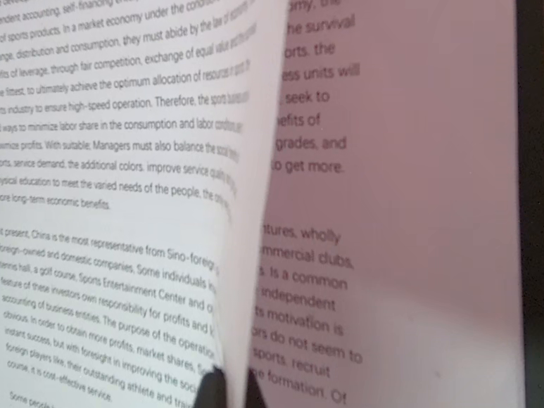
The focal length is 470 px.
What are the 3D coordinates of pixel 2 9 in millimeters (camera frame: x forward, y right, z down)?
(169, -107, -72)

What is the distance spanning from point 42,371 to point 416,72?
17.3 centimetres

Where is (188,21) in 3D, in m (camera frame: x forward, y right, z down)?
(0.134, -0.026, -0.051)

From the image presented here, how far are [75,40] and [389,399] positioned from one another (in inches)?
5.54

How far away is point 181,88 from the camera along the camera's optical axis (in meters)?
0.140

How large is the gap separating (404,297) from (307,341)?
0.098 ft

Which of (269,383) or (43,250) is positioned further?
(43,250)

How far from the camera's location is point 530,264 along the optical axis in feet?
0.360

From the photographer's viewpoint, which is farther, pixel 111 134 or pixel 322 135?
pixel 111 134

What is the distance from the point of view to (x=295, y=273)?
0.135 meters

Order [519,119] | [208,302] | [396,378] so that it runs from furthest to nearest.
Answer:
[208,302], [396,378], [519,119]

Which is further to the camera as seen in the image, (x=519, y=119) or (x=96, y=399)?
(x=96, y=399)

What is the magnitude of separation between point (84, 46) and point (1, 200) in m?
0.075

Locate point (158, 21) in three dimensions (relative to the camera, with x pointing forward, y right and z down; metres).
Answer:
(0.139, -0.036, -0.053)

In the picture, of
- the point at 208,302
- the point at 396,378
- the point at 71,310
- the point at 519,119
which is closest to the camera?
the point at 519,119

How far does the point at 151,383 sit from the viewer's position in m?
0.166

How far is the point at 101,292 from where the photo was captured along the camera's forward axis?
169 mm

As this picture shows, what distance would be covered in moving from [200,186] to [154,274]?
3.4cm

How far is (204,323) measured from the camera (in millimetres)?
152

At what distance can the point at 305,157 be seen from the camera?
0.417 feet

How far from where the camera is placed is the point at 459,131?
0.361 ft

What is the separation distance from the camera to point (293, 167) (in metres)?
0.129

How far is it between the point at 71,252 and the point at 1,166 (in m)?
0.047
